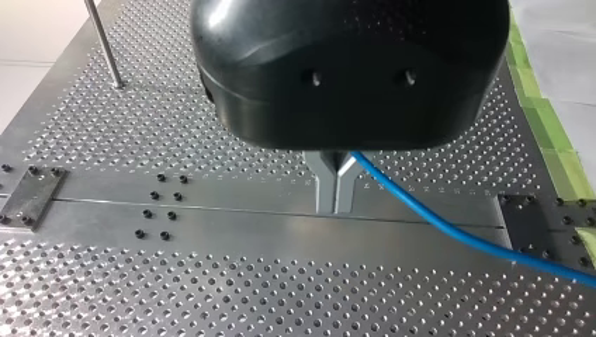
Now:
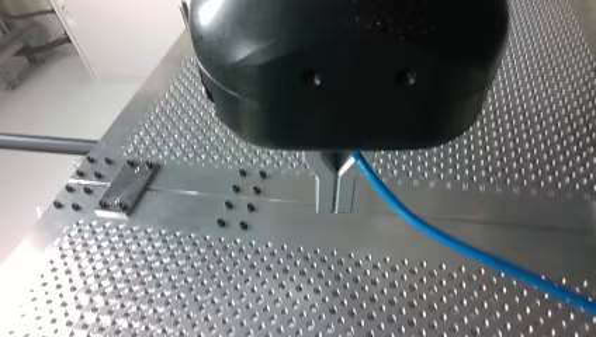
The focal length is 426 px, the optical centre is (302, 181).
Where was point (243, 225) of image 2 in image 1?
[165, 235]
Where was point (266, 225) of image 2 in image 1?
[190, 234]
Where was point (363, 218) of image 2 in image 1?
[288, 222]
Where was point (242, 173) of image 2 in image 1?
[161, 178]
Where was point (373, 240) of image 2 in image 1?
[298, 245]
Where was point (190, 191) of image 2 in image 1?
[103, 200]
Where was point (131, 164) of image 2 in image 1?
[34, 172]
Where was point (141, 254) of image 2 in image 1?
[51, 273]
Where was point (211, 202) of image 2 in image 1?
[128, 212]
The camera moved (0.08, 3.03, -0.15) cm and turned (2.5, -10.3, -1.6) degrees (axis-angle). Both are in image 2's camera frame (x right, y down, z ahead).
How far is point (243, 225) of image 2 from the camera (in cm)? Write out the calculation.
In image 1: (165, 235)
Lens distortion: small
Without the rotation = (165, 235) rotated by (-2.5, 10.3, 1.6) degrees = (243, 249)
Shift in y = 249 - 225 = 24 px
Pixels from centre = 249 - 181 = 68 px
Depth = (focal length * move down - pixels from centre * move ahead) / shift = (426 * 3.03 - 68 * (-0.15)) / 24 = (1290.78 - (-10.2)) / 24 = 1300.98 / 24 = 54.2 cm
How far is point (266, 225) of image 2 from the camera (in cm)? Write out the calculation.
In image 1: (190, 234)
Lens distortion: small
Without the rotation = (190, 234) rotated by (-2.5, 10.3, 1.6) degrees = (267, 249)
Shift in y = 249 - 225 = 24 px
Pixels from centre = 249 - 181 = 68 px
Depth = (focal length * move down - pixels from centre * move ahead) / shift = (426 * 3.03 - 68 * (-0.15)) / 24 = (1290.78 - (-10.2)) / 24 = 1300.98 / 24 = 54.2 cm
